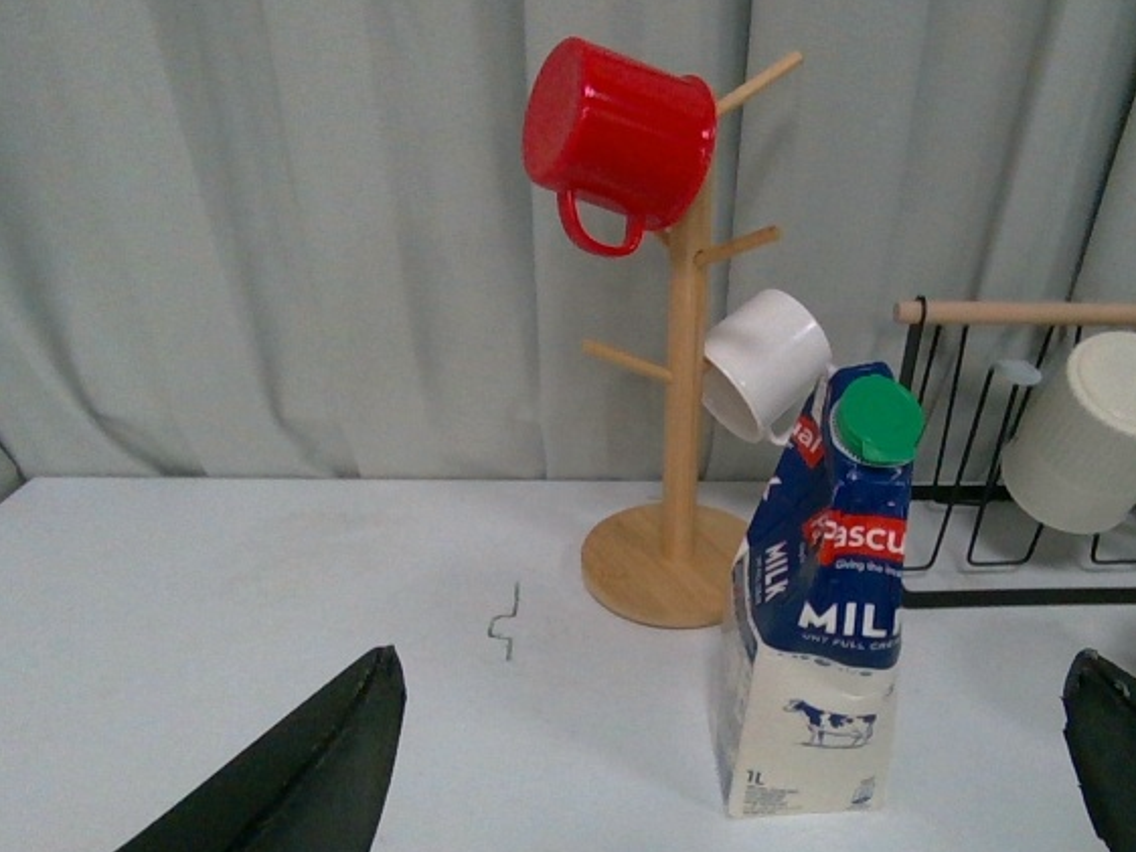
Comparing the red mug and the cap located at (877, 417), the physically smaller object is the cap.
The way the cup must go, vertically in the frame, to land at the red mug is up.
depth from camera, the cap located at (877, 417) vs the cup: closer
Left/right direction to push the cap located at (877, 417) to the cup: right.
